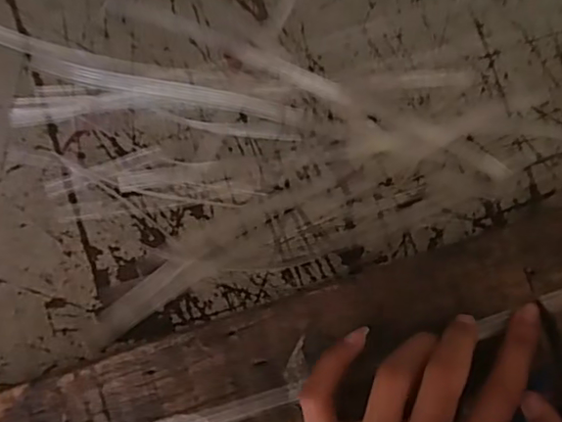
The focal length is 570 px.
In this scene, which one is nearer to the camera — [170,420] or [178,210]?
[170,420]

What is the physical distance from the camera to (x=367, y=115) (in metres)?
0.31

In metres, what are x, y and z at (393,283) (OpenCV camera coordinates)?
(0.053, 0.034, 0.254)

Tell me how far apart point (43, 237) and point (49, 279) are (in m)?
0.02

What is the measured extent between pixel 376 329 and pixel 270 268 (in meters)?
0.08

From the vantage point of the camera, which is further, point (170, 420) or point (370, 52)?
point (370, 52)

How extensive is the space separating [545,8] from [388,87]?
102 mm

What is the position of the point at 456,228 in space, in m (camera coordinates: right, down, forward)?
(0.098, 0.010, 0.300)

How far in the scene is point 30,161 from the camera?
33.3 cm

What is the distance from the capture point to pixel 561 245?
0.25m

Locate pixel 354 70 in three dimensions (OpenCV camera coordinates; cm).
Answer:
(4.4, -7.7, 31.9)

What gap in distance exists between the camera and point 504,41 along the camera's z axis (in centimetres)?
31.1

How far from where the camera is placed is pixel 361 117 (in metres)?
0.31

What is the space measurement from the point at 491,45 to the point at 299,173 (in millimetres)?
131

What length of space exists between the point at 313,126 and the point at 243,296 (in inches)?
3.92

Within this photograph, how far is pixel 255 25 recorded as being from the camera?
33.1 centimetres

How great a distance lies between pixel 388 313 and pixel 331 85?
5.31 inches

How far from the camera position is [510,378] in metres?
0.23

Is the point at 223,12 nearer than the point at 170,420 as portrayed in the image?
No

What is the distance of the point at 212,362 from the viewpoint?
0.847 ft

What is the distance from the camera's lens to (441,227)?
0.30 meters
